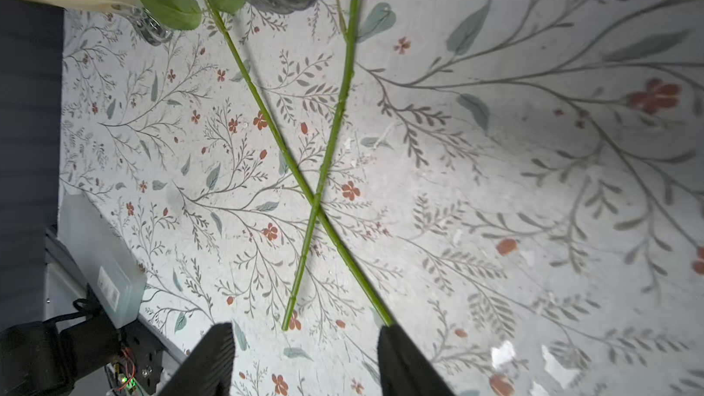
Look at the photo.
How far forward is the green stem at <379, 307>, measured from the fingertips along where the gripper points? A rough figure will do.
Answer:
0.09 m.
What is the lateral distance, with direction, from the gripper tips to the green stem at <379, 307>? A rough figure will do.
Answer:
0.05 m right.
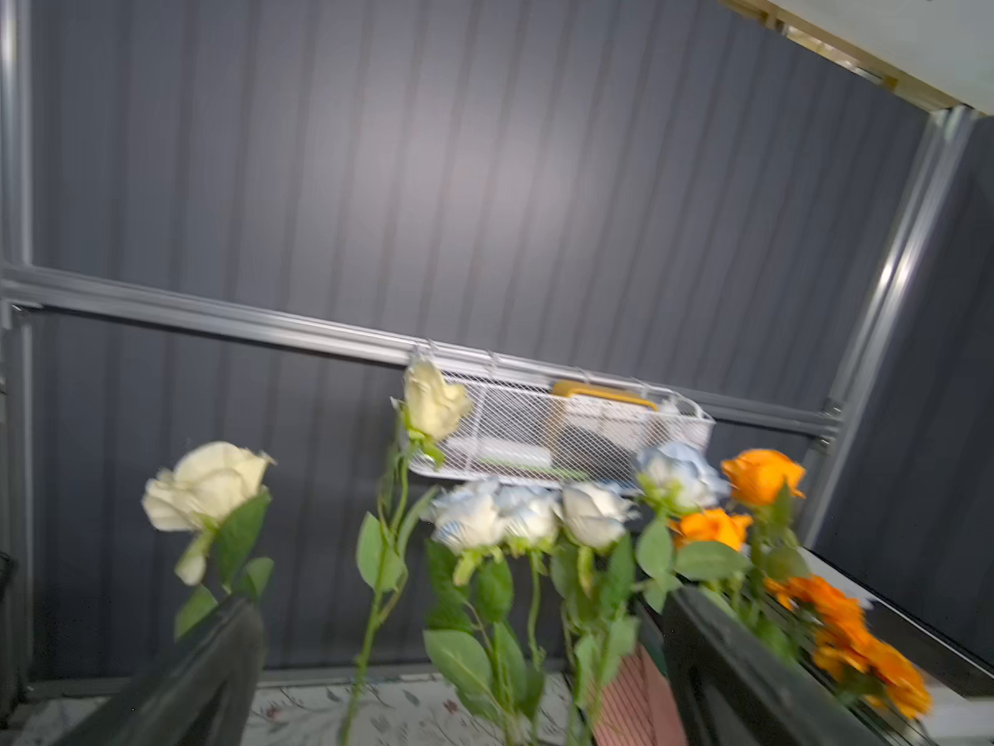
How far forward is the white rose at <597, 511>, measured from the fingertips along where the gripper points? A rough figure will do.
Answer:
0.20 m.
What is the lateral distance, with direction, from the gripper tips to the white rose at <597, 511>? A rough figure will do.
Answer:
0.12 m right.
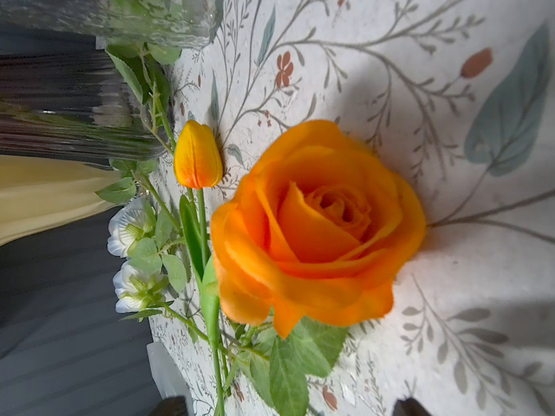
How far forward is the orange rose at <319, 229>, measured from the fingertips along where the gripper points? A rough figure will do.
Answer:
0.02 m.
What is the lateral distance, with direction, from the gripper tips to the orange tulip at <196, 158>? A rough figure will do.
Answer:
0.07 m left.
